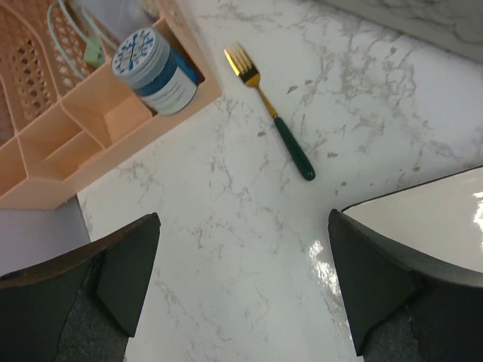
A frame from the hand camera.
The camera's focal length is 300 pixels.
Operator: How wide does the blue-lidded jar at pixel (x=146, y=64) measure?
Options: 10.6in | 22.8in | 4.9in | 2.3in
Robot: 2.3in
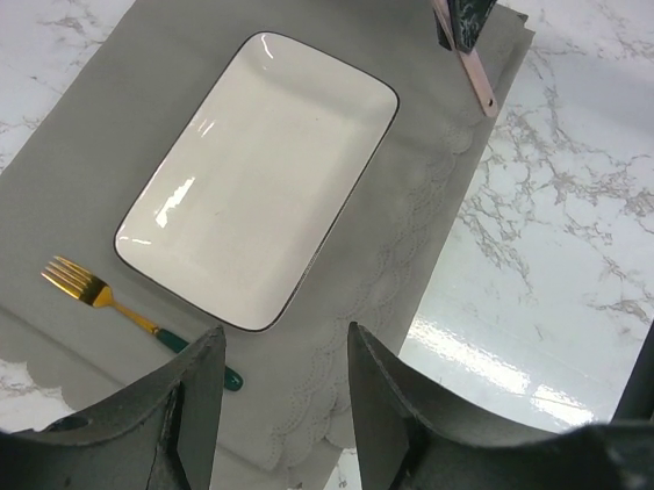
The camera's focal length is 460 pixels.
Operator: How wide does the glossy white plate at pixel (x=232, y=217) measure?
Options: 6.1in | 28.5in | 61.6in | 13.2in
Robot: 6.1in
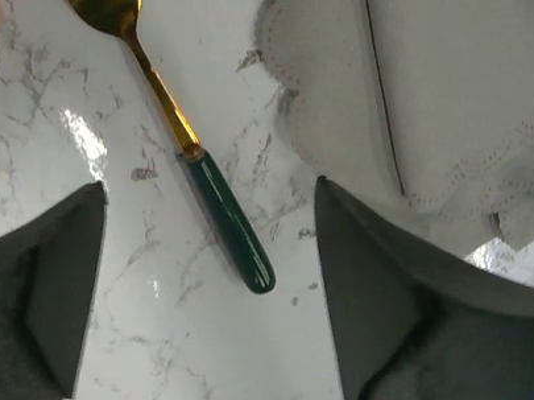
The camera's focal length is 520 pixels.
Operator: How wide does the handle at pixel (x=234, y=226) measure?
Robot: 0.5in.
